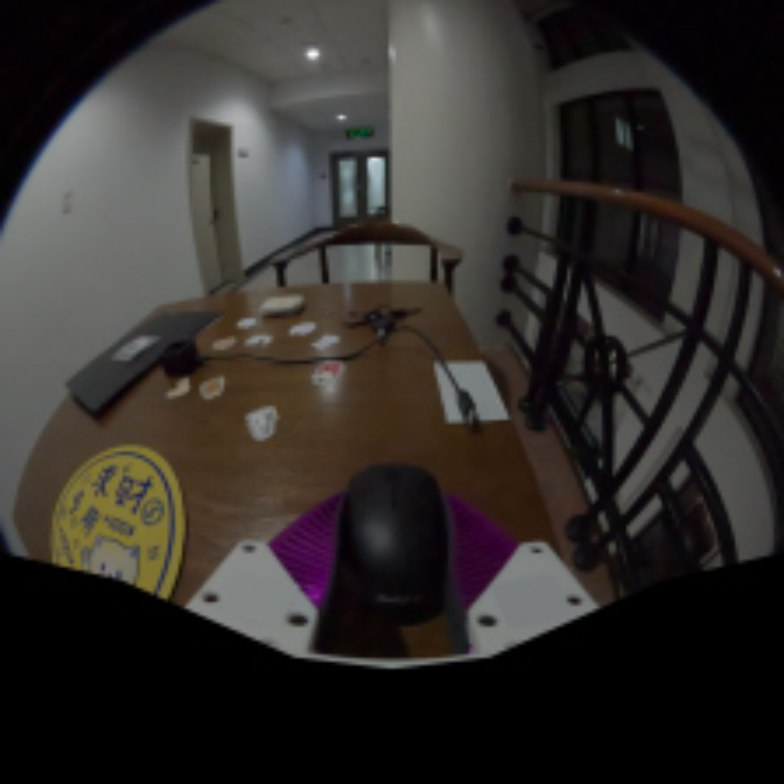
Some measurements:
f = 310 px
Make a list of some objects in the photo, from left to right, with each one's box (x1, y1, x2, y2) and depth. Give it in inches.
black cylindrical object: [161, 340, 203, 378]; 12.7 in
small paper sticker: [168, 378, 189, 399]; 12.4 in
small paper sticker: [200, 378, 224, 399]; 12.4 in
small paper sticker: [245, 406, 280, 441]; 10.6 in
purple round coaster: [270, 494, 518, 609]; 3.3 in
wooden chair: [273, 220, 462, 294]; 44.4 in
small paper sticker: [312, 360, 343, 385]; 13.2 in
black cable: [392, 326, 480, 430]; 10.5 in
white paper sheet: [434, 360, 508, 424]; 12.9 in

